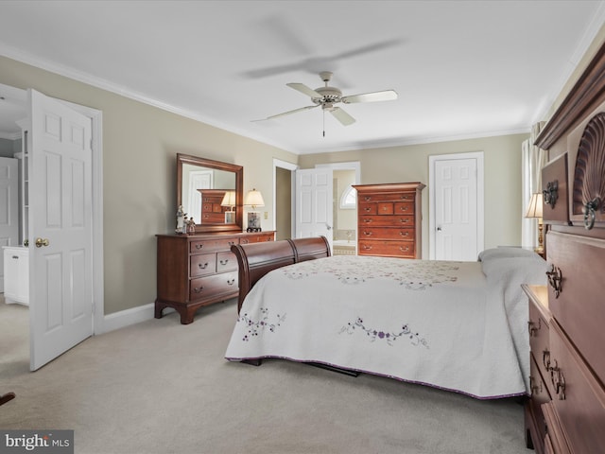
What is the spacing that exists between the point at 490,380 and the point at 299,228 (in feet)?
16.6

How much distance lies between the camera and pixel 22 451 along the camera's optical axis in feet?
5.48

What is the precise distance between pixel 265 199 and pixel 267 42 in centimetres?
352

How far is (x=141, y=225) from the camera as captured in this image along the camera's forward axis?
156 inches

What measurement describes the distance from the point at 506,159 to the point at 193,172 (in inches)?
183

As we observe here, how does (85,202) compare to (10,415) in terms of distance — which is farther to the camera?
(85,202)

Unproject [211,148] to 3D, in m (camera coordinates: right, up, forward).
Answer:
(-1.27, 1.09, 4.96)

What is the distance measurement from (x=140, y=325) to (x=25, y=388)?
142cm

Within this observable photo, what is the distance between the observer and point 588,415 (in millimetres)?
685

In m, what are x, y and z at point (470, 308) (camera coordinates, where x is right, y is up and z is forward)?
(1.01, -0.49, 2.14)

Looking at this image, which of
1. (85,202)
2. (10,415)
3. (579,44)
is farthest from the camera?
(85,202)

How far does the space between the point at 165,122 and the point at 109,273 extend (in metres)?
1.87

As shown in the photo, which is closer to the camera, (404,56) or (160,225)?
(404,56)

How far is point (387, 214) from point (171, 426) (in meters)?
4.56

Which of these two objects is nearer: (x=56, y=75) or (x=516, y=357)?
(x=516, y=357)

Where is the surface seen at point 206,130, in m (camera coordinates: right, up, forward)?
(-1.31, 1.33, 4.87)

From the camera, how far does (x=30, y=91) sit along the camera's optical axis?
2613 millimetres

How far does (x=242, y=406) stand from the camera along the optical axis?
2.13 metres

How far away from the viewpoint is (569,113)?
833mm

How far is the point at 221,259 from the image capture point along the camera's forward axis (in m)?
4.37

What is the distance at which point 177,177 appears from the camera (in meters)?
4.31

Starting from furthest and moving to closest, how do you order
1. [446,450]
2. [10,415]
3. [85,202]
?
[85,202], [10,415], [446,450]

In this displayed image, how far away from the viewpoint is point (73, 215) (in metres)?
3.16
